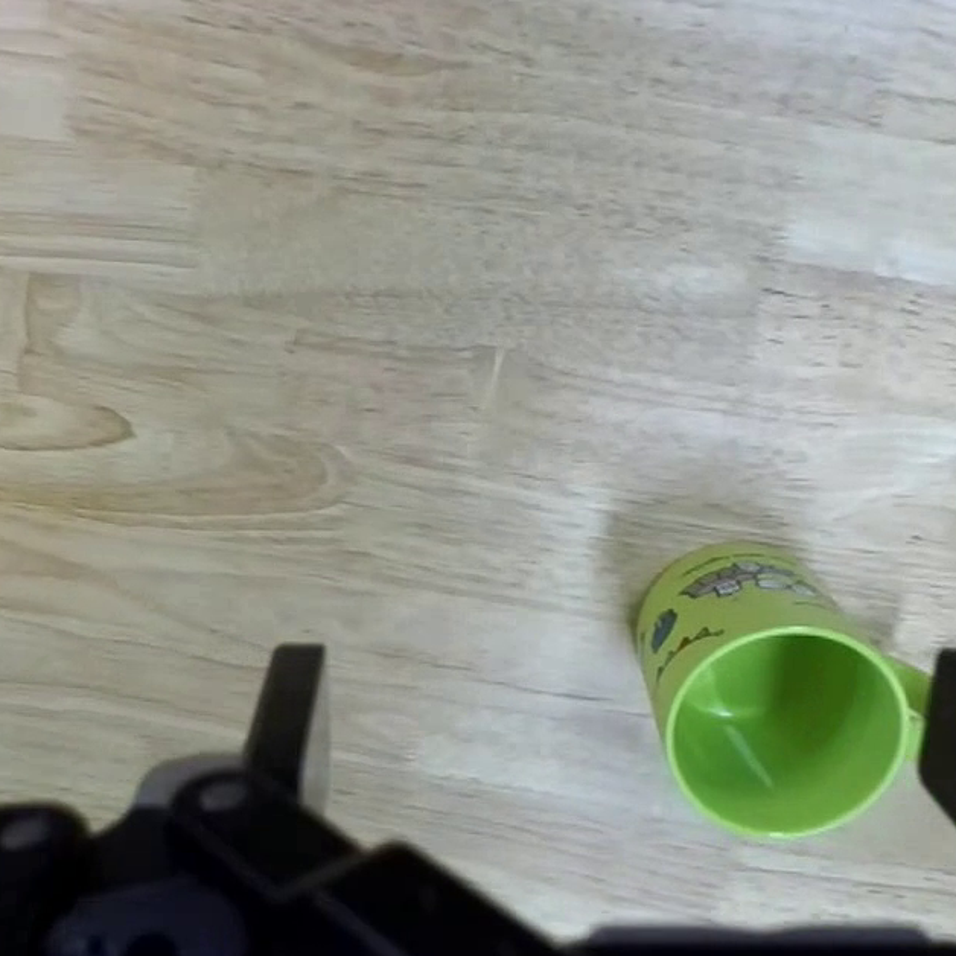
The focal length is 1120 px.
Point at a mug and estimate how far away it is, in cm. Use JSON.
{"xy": [737, 638], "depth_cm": 38.9}
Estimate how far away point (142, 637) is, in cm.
50.6
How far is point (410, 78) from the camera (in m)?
0.425
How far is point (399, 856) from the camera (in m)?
0.097
